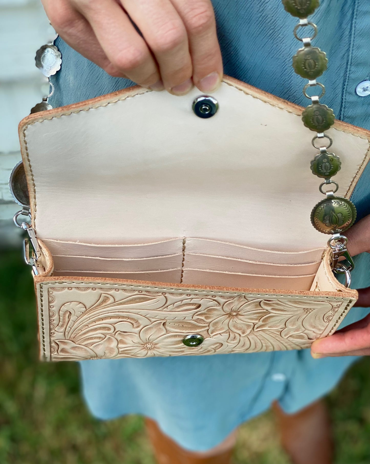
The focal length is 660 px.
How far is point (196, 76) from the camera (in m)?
0.364
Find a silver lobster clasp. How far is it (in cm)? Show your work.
Location: (342, 254)
Edges: (335, 234), (348, 286)
Size in pixels = sqrt((348 - 335)^2 + (286 - 234)^2) = 54 px
Physical size ≈ 3.6 cm
Distance = focal length * physical size / size in pixels = 660 * 3.6 / 54 = 44.0 cm
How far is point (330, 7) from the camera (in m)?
0.373
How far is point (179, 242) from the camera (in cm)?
45.1
